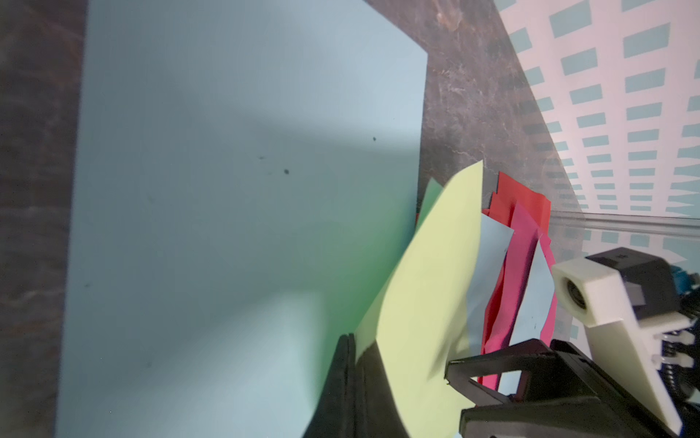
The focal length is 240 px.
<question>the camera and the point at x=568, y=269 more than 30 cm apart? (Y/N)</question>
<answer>N</answer>
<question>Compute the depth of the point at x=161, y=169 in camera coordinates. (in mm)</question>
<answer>~76 mm</answer>
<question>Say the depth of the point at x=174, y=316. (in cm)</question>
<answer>~8.0 cm</answer>
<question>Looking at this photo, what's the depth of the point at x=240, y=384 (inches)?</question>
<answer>~3.7 in</answer>
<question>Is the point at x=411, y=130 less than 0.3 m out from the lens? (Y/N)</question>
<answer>Y</answer>
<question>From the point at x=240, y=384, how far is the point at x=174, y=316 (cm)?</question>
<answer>~3.7 cm</answer>
